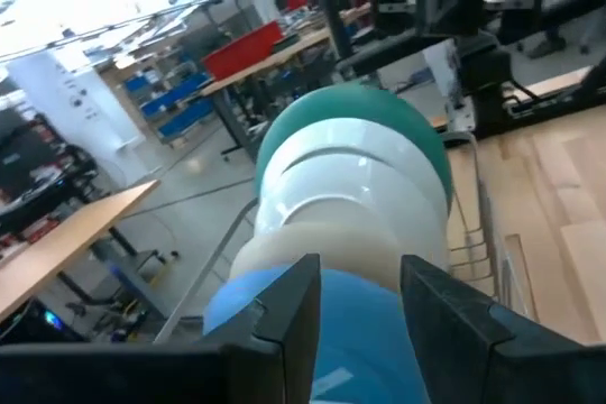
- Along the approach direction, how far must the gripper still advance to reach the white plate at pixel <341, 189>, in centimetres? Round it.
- 27 cm.
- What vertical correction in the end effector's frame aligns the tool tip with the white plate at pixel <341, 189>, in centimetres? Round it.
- 6 cm down.
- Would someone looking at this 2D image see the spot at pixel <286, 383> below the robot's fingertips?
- Yes.
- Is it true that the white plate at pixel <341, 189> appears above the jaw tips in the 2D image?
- Yes.
